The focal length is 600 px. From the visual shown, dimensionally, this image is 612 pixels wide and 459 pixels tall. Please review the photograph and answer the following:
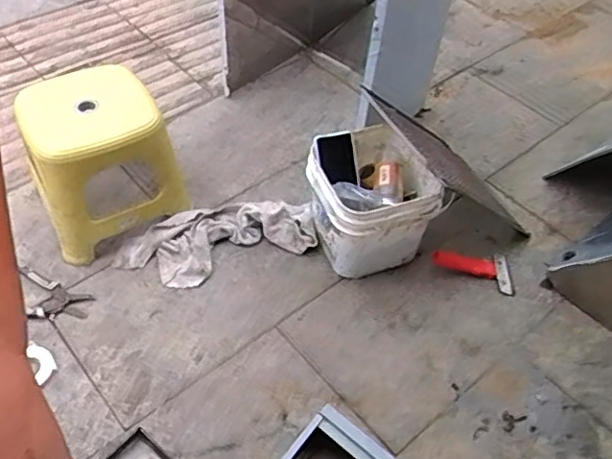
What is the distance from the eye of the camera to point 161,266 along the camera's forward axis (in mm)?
1121

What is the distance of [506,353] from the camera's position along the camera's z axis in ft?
3.535

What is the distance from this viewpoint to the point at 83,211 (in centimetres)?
106.4

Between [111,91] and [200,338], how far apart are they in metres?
0.466

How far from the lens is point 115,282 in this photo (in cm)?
110.6

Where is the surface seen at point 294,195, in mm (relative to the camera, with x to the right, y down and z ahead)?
(-23, -72, 1255)

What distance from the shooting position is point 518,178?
1.419 m

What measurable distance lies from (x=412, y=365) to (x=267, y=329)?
0.261 meters

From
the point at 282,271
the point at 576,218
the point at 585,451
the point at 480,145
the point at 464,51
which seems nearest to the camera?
the point at 585,451

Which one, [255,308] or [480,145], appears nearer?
[255,308]

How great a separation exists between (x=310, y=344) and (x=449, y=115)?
2.478 ft

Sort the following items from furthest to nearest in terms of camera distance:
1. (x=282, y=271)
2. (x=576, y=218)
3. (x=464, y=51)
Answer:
(x=464, y=51) → (x=576, y=218) → (x=282, y=271)

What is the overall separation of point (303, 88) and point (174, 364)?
2.587ft

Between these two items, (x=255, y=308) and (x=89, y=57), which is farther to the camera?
(x=89, y=57)

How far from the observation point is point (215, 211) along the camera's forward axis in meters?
1.186

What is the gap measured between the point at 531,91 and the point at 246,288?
102.2cm

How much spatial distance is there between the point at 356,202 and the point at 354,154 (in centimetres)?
15.1

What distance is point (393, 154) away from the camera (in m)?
1.148

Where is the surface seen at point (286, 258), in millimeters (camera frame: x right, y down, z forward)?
(-38, 57, 1163)

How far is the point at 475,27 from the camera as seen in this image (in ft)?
5.899

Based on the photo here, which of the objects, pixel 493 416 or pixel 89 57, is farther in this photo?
pixel 89 57

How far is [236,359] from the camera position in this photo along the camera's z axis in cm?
100.4

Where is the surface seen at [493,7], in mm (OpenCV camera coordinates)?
(601, -712, 1910)
